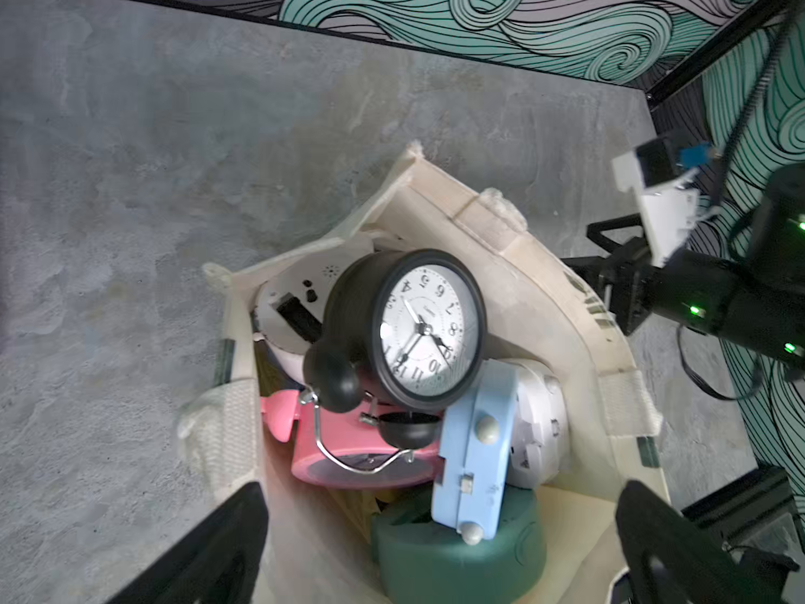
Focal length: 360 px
If this photo were rotated 180 degrees, which side of the light blue alarm clock at (480, 417) would the pink clock at (353, 444) be on: right or left?
right

Scanning the image from right to left, is the light blue alarm clock at (480, 417) passed before the pink clock at (353, 444)?
yes

